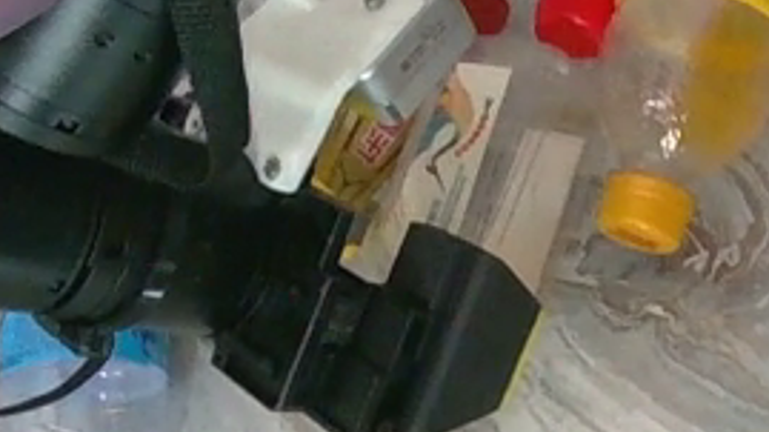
A grasp on the yellow cap requires a jaw opening of about 3.0 centimetres.
From the viewpoint of this photo, the yellow cap is 36.6 centimetres away.
